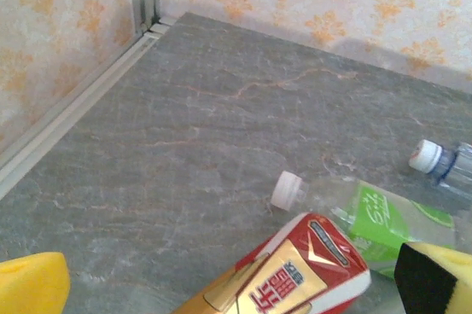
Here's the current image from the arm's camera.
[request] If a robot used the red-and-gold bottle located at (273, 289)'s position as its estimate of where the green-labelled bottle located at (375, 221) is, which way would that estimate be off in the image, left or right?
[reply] left
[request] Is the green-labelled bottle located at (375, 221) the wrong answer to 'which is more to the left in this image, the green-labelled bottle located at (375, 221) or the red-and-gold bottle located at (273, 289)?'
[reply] yes
